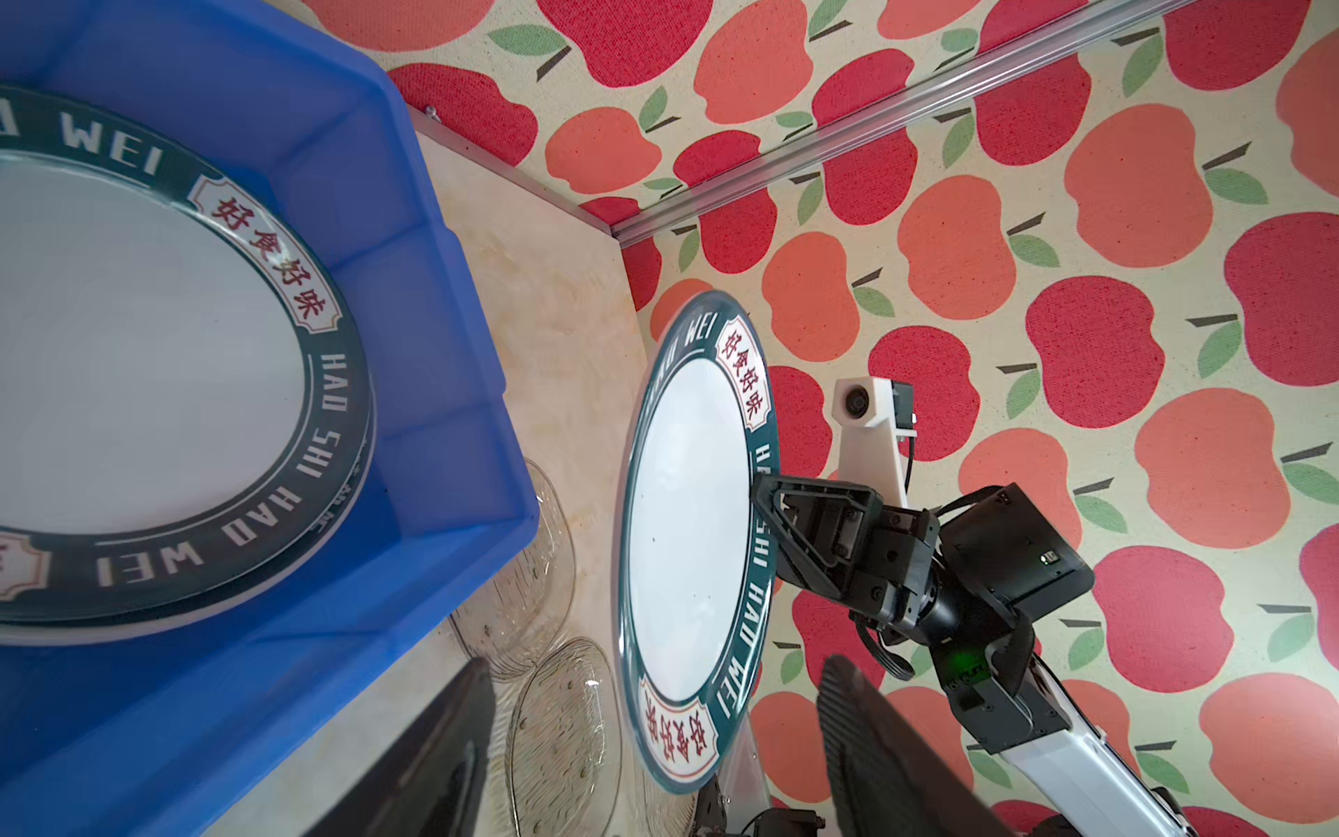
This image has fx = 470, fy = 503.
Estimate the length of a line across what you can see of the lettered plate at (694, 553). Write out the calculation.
Actual span ≈ 18.3 cm
Opposite edges: (686, 793), (703, 293)
Span in pixels = √((703 − 686)² + (793 − 293)²) = 500 px
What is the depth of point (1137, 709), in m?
0.632
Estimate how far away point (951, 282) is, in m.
0.664
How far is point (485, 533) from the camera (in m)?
0.255
